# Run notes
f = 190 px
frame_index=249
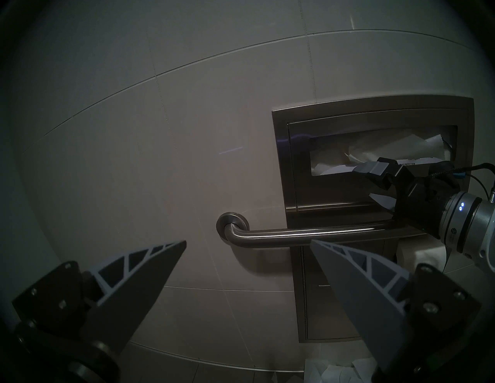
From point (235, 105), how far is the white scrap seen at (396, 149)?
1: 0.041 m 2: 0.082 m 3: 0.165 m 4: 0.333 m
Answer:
4
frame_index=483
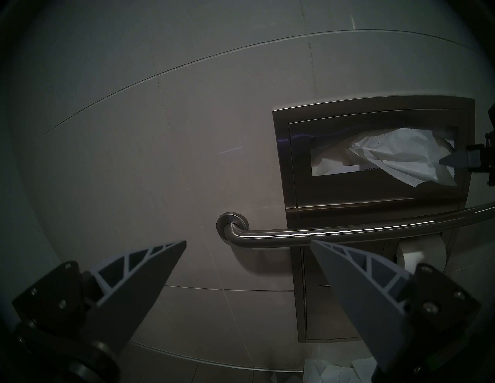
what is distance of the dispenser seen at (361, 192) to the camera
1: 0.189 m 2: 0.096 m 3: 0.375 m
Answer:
3
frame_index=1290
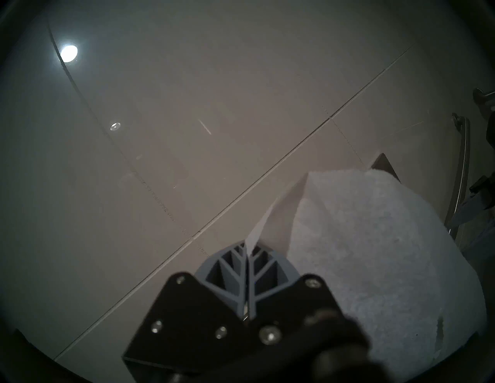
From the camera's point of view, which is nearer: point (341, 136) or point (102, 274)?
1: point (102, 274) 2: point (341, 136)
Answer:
1
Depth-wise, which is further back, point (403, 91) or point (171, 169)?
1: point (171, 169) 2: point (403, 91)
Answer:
2
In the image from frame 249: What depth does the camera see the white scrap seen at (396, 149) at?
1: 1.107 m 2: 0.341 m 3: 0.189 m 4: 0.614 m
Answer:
2
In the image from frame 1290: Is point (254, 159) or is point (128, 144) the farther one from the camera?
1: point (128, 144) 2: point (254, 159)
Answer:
2
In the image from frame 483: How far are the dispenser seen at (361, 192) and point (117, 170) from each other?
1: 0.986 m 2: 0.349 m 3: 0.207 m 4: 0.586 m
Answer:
4
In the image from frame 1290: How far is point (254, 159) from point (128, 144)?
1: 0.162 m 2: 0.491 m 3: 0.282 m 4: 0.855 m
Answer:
1
